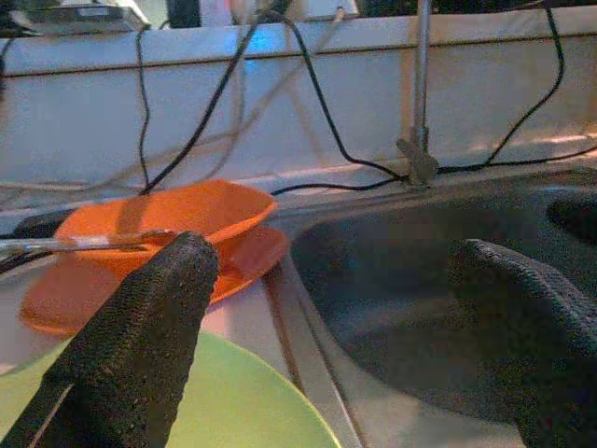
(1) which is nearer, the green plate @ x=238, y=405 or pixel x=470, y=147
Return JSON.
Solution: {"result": "green plate @ x=238, y=405"}
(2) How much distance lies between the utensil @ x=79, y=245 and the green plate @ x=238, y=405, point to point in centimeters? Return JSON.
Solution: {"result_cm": 16.2}
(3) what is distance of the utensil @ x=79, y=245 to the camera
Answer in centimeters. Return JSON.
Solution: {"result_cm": 26.3}
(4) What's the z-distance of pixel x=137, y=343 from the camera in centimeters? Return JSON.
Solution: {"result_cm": 6.3}
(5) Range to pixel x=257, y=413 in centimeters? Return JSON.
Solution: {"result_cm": 18.4}
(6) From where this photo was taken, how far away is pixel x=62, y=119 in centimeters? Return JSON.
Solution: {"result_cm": 45.1}
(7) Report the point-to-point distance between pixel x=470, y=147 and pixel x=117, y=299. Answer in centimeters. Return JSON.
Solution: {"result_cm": 63.4}
